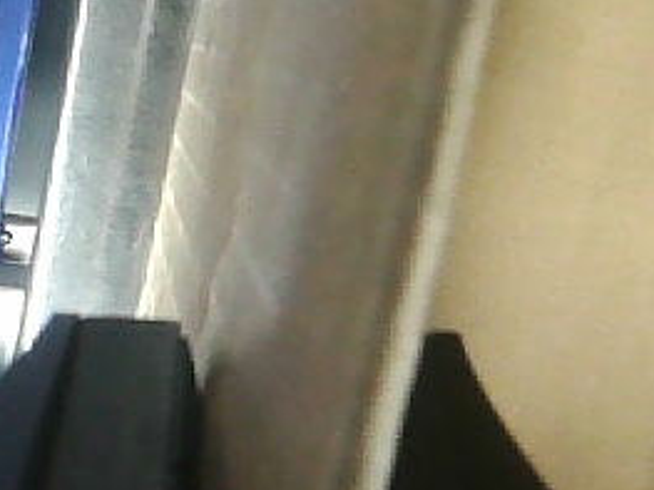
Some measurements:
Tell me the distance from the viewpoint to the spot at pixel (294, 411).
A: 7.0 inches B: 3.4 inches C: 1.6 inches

B: 3.4 inches

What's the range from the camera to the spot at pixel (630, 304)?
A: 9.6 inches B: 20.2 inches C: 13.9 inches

C: 13.9 inches

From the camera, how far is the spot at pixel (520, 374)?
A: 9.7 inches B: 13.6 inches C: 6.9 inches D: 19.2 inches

B: 13.6 inches

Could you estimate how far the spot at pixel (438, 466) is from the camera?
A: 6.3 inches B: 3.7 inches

B: 3.7 inches

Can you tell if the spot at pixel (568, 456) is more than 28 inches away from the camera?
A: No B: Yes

A: No

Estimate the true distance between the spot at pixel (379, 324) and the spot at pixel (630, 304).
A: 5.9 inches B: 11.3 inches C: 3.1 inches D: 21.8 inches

B: 11.3 inches

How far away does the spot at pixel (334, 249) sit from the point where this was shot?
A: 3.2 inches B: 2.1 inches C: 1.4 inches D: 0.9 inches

A: 3.2 inches

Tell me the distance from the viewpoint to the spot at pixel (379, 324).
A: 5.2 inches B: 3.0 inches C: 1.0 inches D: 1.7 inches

B: 3.0 inches

